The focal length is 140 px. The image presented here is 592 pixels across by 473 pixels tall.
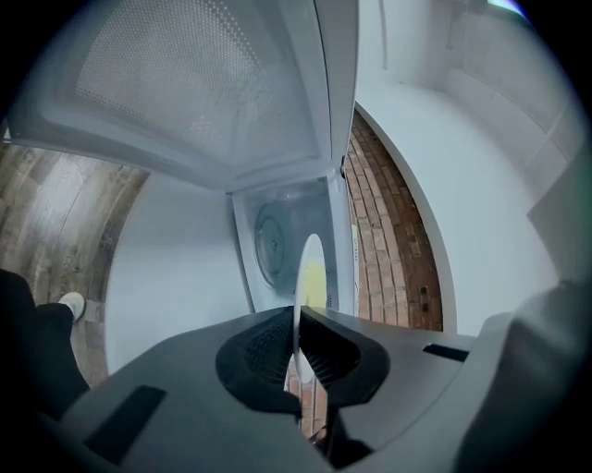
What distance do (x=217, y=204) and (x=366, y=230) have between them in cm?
63.8

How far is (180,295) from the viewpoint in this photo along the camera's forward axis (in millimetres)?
165

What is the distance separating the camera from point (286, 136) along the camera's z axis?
133 millimetres

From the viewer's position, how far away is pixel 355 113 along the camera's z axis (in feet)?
3.495

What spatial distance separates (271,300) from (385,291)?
491 millimetres

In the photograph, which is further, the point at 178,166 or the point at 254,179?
the point at 254,179

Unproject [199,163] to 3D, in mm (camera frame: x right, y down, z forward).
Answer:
(-131, -102, 154)

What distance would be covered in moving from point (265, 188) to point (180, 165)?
160 millimetres

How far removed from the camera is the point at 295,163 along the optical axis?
0.198 meters

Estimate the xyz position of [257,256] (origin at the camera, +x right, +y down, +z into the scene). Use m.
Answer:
(-0.089, 0.043, 0.316)

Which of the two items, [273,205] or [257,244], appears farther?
[273,205]

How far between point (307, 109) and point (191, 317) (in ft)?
0.996

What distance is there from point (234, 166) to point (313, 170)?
125mm

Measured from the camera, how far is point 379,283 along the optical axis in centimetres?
54.3

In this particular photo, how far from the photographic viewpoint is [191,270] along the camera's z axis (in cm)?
19.1

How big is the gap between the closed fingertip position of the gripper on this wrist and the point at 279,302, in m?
0.268

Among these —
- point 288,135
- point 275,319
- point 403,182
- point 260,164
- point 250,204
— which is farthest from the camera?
point 403,182

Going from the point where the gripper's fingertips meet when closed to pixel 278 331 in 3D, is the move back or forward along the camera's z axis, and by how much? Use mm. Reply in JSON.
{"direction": "back", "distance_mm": 31}

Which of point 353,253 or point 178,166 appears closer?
point 178,166

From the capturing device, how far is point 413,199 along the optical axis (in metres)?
0.626

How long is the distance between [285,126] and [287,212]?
407mm

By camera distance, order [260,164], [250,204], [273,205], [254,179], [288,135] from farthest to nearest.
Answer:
[273,205] > [250,204] > [254,179] > [260,164] > [288,135]

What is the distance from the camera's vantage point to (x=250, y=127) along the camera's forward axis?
0.375 ft

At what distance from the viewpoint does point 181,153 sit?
0.125m

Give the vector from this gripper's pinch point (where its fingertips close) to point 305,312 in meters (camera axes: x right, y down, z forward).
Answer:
(-0.001, 0.000, -0.018)

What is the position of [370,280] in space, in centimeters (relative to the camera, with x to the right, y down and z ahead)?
(32.8, 18.8, 55.8)

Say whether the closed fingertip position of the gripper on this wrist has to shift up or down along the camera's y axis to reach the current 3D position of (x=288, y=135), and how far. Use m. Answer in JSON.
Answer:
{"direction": "up", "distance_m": 0.165}
